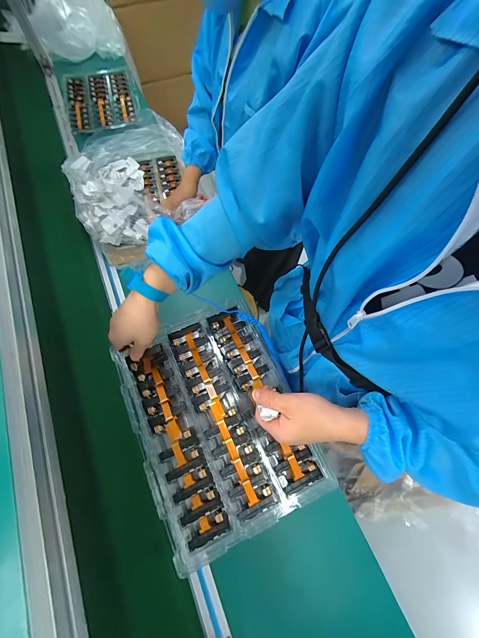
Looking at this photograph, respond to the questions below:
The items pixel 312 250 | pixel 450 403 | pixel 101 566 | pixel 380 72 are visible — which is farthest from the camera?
pixel 101 566

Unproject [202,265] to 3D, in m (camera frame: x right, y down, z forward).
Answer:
(-0.056, -0.081, 0.419)

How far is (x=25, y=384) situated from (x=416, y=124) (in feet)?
1.328

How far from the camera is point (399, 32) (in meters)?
0.177

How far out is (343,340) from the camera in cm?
37.8

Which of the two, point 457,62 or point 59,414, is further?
point 59,414

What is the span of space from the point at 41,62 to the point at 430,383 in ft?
5.444

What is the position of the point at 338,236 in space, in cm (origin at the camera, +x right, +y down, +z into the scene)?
(10.1, -8.4, 28.0)

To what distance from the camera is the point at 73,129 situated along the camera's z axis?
3.278 ft

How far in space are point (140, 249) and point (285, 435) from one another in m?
0.653

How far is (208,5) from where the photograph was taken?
56.1cm

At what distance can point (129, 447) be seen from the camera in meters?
0.757

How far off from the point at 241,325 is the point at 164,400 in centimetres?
20.2

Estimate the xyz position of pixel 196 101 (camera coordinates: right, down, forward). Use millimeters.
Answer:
(-113, -571, 718)

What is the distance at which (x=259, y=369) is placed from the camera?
0.523 meters

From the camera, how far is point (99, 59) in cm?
116.7

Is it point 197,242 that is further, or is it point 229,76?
point 229,76

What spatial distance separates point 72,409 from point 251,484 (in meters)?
0.518

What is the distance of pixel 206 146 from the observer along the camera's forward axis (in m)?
0.762

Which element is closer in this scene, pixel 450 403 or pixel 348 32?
pixel 348 32

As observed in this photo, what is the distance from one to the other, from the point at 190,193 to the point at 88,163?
33.0cm

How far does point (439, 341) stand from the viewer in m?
0.240

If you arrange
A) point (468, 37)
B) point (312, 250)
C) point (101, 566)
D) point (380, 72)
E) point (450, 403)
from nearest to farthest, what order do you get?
point (468, 37) < point (380, 72) < point (450, 403) < point (312, 250) < point (101, 566)
